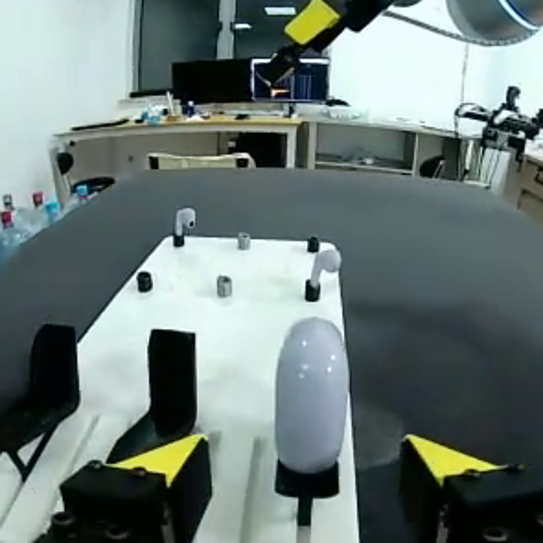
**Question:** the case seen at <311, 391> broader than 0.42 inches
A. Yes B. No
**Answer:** A

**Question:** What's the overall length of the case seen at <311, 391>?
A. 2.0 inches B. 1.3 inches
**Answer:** A

